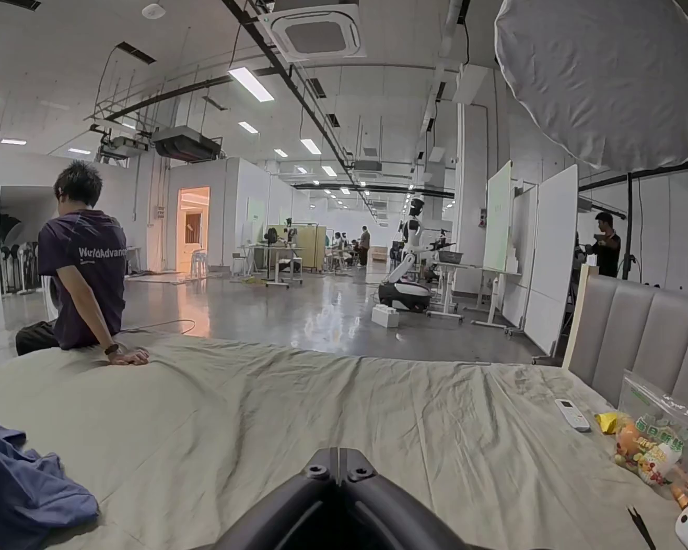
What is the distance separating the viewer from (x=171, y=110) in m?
5.890

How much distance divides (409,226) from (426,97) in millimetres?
4106

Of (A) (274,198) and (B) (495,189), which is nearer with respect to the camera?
(B) (495,189)

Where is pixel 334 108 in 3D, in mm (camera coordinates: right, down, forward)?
(-224, -4277, 6915)

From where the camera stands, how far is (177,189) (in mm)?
6907

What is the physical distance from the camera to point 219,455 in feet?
1.300

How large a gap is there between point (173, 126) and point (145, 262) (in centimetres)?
345.1

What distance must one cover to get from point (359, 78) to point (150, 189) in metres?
5.593

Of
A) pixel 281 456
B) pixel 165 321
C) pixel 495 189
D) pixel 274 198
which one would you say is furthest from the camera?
pixel 274 198

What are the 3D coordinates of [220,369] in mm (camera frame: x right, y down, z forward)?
(-346, 252, 745)

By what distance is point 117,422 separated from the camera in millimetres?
427

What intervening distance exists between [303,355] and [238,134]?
307.32 inches

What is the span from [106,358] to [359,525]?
3.454 ft

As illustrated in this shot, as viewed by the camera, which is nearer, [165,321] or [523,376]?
[523,376]

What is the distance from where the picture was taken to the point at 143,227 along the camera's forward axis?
6281 millimetres

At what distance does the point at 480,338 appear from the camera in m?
2.917

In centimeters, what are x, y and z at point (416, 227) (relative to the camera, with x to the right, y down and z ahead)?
(95.9, -64.6, 387.2)

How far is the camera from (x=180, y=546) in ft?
0.686

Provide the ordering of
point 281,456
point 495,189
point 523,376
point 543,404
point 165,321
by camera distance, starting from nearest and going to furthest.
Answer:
point 281,456
point 543,404
point 523,376
point 165,321
point 495,189

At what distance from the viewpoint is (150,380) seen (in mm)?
630

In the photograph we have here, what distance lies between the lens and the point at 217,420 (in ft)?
1.625

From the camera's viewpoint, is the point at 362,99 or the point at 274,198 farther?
the point at 274,198

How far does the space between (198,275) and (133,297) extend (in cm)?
201.0
